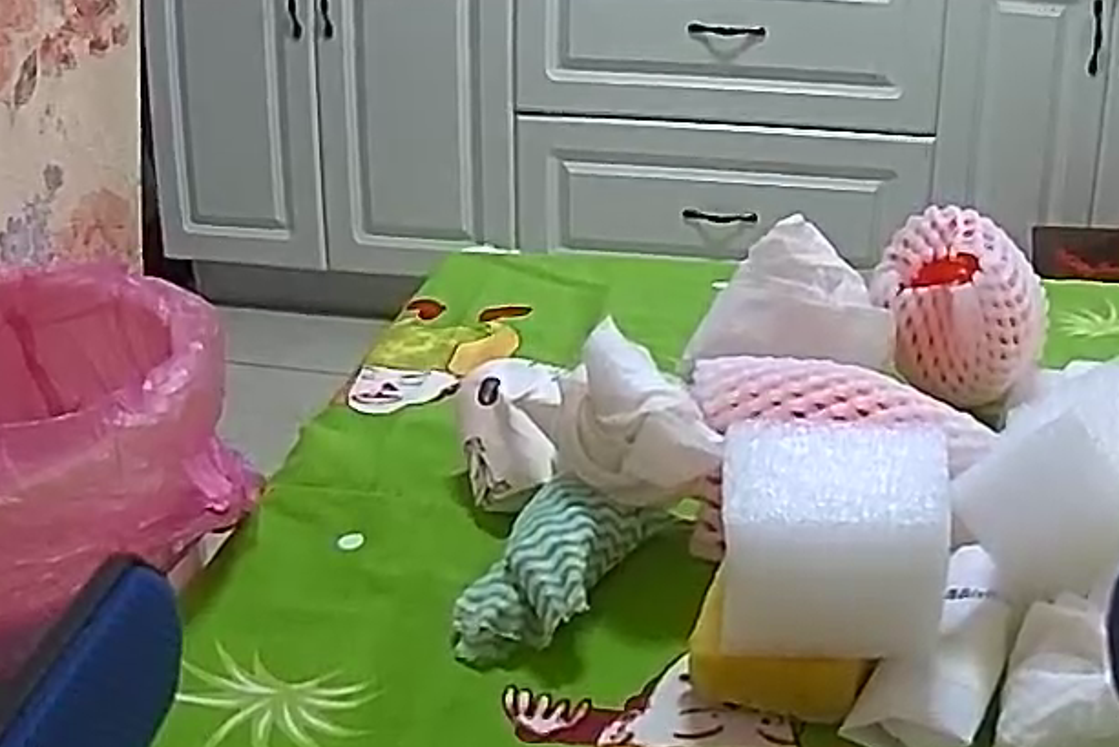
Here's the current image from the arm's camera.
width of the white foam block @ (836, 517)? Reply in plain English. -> Maybe 0.063 m.
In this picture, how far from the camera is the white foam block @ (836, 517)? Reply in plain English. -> The depth is 0.306 m.
